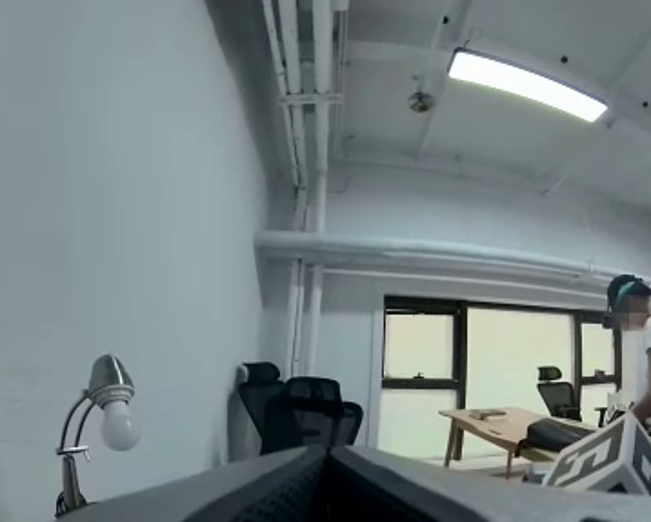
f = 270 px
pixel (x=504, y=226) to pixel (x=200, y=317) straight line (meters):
3.0
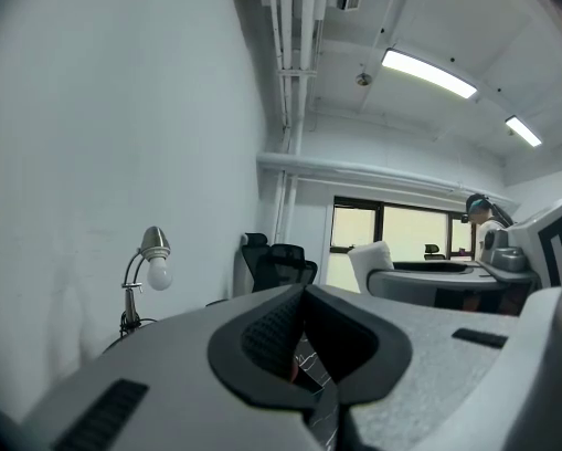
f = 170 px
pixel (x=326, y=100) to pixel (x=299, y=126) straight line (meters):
0.9
